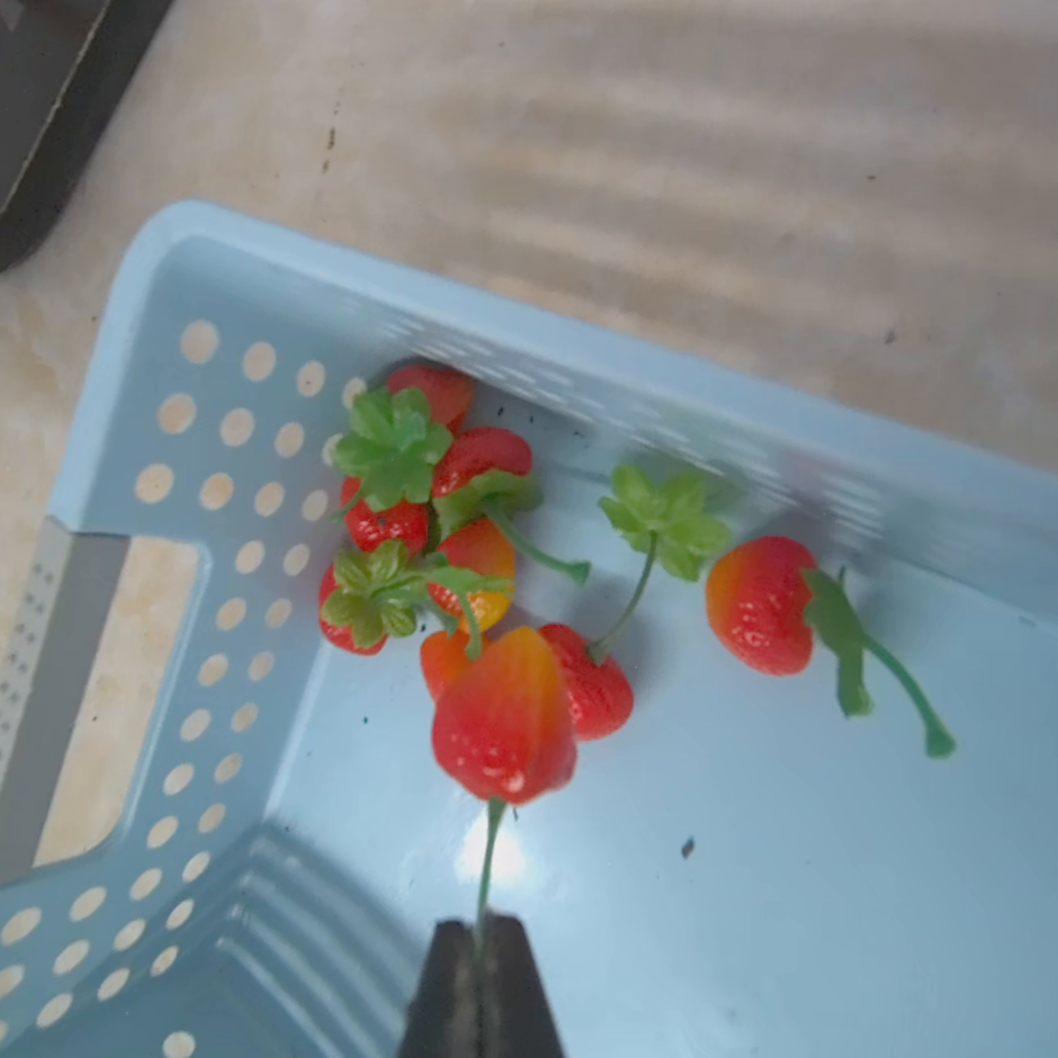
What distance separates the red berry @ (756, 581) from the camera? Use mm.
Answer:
149mm.
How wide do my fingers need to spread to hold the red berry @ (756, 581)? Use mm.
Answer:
19mm.
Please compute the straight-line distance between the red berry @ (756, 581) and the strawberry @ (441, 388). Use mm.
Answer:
82mm.
